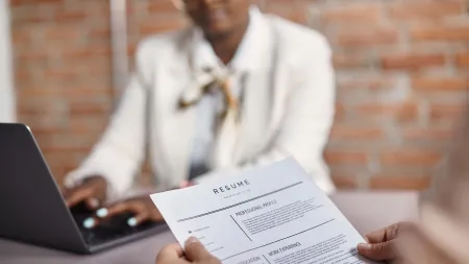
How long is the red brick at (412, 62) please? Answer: It's about 0.7 feet long.
